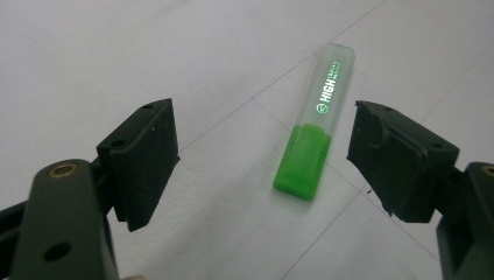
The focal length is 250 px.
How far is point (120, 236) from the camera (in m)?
0.136
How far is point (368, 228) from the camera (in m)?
0.137
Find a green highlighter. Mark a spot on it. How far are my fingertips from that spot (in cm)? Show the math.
Where the fingertips would meet: pixel (258, 129), depth ≈ 10.8 cm
Green highlighter: pixel (316, 125), depth ≈ 15.7 cm
Forward = object depth - fingertip depth = 15.7 - 10.8 = 4.9 cm
Right of the fingertips ≈ 3.8 cm
Down from the fingertips ≈ -0.4 cm
Total distance = √(forward² + right² + down²) = √(4.9² + 3.8² + (-0.4)²) = 6.2 cm
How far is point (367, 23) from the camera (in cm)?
21.9
